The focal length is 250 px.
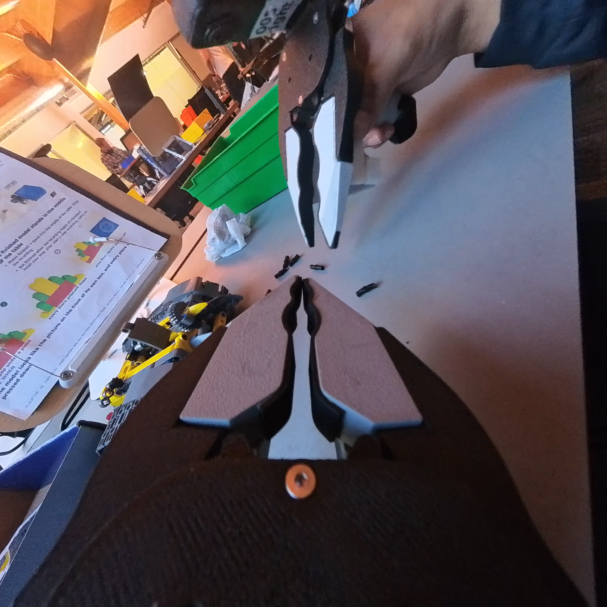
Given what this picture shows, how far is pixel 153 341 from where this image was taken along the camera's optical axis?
0.766 ft

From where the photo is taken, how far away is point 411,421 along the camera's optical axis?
6.4 centimetres

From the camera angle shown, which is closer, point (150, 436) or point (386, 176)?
point (150, 436)

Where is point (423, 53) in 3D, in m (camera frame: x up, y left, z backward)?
(0.188, -0.090, -0.192)

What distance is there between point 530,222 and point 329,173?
0.442ft

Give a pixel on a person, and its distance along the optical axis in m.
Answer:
[111, 157], 4.379 m

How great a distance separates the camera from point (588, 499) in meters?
0.091

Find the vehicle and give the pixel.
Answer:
(170, 331)

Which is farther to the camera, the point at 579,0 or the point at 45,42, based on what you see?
the point at 45,42

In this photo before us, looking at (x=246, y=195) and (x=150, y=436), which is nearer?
(x=150, y=436)

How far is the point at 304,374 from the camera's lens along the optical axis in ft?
0.644

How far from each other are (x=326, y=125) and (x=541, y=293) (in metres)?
0.171

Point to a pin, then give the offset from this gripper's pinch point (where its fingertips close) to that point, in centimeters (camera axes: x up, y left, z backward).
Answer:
(317,267), offset (2.1, -1.4, -10.2)

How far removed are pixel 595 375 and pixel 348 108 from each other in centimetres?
19.3

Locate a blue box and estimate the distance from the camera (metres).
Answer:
[33, 466], 0.293 metres

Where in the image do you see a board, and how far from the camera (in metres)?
(65,279), 0.345 metres

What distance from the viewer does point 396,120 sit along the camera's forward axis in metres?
0.234

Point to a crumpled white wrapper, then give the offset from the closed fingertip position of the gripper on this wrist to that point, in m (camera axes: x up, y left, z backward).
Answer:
(226, 236), offset (0.093, 0.124, -0.260)

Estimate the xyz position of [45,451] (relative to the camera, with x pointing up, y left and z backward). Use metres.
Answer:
(-0.157, 0.275, -0.271)

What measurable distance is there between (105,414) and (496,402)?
1.495ft

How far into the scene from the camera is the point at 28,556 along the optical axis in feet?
0.589

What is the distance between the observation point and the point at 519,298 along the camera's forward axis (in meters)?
0.139

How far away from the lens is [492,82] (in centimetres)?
26.2
